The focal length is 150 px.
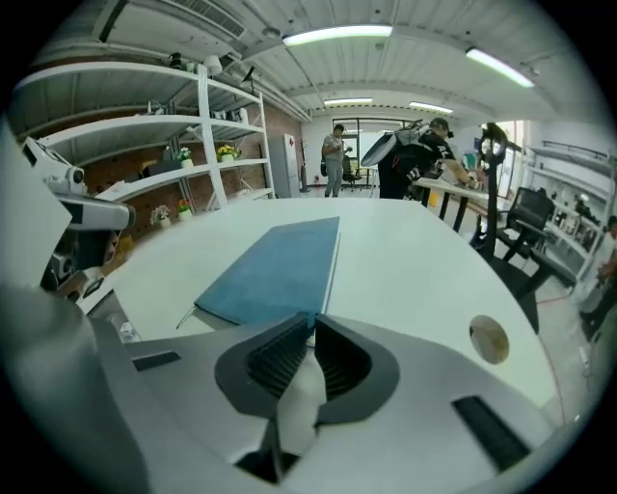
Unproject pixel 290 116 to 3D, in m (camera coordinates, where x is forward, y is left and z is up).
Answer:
(3.632, 0.627, 3.912)

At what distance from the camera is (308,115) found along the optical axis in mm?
3793

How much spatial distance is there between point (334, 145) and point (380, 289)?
3.268 meters

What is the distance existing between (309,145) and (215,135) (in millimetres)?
4146

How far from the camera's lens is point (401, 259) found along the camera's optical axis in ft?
0.660

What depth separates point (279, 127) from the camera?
317.0 cm

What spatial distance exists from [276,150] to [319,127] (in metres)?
3.118

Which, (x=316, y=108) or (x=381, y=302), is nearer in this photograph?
(x=381, y=302)

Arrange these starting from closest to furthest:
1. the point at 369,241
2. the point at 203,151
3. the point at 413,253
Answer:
the point at 413,253
the point at 369,241
the point at 203,151

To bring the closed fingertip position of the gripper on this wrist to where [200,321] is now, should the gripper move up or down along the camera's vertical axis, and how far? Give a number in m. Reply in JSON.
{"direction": "down", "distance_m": 0.034}

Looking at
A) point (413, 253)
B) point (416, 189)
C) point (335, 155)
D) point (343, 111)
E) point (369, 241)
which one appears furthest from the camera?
point (343, 111)

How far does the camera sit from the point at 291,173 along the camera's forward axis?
2778 millimetres

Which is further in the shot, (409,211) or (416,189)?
(416,189)

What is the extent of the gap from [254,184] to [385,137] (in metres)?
2.281

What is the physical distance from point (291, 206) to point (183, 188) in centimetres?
159.7

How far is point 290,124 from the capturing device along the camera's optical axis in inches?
146.10

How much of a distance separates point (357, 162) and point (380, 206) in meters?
5.496

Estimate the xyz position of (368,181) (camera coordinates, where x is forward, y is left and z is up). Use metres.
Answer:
(4.655, -2.000, 2.136)

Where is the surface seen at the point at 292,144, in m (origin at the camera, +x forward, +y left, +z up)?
(2.645, 0.378, 2.032)

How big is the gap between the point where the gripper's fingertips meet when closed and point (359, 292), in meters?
0.080

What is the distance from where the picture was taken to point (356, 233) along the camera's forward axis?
11.25 inches

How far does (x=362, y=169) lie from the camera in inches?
183.46

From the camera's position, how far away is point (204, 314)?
5.38 inches

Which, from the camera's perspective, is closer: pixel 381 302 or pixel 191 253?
pixel 381 302

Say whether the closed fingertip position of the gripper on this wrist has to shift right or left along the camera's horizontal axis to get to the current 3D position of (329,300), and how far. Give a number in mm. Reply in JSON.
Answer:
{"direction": "right", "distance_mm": 27}

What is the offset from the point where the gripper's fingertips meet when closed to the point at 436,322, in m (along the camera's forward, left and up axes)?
(0.001, -0.131, -0.026)

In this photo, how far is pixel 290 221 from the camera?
14.45 inches
